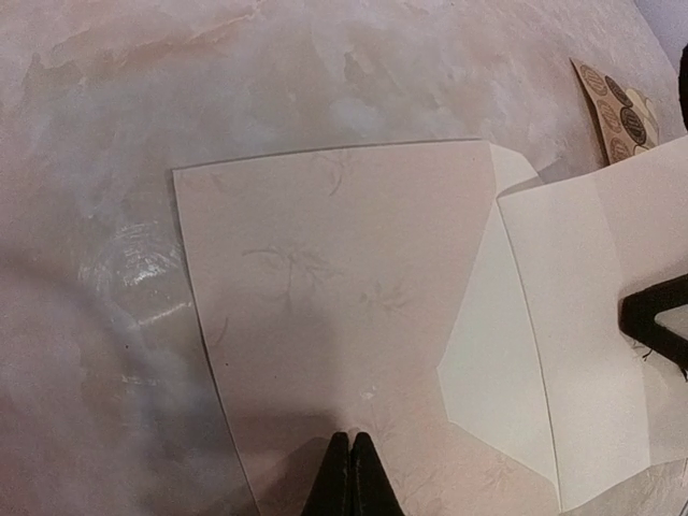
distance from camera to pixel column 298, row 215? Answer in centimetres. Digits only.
10.6
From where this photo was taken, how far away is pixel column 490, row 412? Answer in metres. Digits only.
0.116
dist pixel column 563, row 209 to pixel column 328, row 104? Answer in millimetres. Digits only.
100
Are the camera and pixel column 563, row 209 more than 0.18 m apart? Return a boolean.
False
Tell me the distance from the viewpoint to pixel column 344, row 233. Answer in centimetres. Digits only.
11.0
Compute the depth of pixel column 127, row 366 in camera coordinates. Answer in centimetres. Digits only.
8.2
